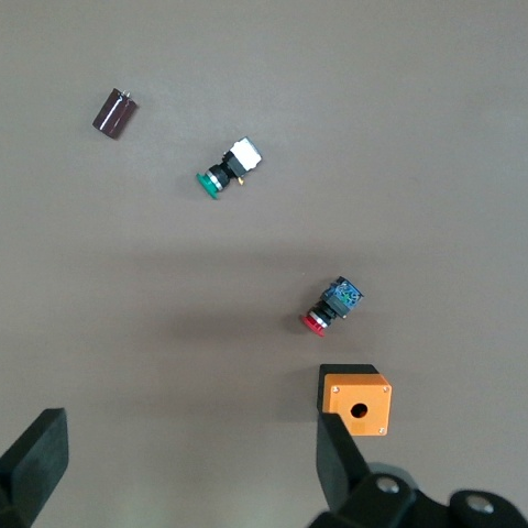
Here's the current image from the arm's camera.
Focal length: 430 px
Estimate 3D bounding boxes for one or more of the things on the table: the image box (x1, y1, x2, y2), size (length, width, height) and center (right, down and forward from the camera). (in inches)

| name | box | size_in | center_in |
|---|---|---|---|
| dark brown cylindrical capacitor | [92, 89, 138, 139] | [2.1, 1.3, 0.9] | [-7.0, -7.1, 19.6] |

